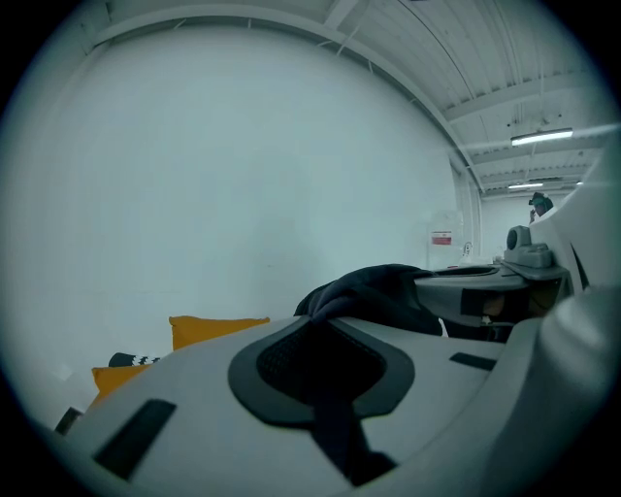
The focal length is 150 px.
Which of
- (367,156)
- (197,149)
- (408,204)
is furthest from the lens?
(408,204)

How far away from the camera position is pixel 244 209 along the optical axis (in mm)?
528

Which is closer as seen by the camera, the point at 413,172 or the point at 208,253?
the point at 208,253

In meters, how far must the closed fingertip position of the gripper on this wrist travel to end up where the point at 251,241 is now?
0.495

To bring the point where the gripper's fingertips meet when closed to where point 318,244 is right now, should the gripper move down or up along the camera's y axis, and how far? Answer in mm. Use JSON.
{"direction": "up", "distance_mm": 64}

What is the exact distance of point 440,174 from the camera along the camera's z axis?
123.3 cm

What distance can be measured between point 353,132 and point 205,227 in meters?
0.957

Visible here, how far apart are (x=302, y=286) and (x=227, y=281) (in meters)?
0.302

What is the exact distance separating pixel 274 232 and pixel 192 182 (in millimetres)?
385

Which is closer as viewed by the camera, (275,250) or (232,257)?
(232,257)

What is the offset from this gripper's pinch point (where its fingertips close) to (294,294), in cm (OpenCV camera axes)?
(-8.0, 15.1, 49.0)

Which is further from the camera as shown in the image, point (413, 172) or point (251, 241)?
point (413, 172)

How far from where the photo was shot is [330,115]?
69.4 centimetres

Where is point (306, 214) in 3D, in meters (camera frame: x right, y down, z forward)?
(-0.023, -0.142, 0.628)

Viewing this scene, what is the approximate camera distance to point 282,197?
1.932 ft

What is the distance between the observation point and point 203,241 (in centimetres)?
46.6

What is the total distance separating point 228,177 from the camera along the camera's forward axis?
50.3 centimetres

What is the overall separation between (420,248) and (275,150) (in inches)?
46.22

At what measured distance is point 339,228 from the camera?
0.695 metres

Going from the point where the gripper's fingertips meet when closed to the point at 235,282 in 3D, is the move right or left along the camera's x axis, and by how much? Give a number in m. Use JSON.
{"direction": "left", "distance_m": 0.296}

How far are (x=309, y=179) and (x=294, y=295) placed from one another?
523 mm

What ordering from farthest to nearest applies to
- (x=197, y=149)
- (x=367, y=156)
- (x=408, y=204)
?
(x=408, y=204), (x=367, y=156), (x=197, y=149)

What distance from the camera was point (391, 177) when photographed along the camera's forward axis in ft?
2.835

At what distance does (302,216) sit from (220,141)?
48.9 cm

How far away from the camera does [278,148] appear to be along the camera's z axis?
0.582 metres

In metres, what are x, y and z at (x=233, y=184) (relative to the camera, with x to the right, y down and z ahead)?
(-0.307, -0.243, 0.512)

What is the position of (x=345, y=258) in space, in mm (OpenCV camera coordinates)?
(170, 60, 708)
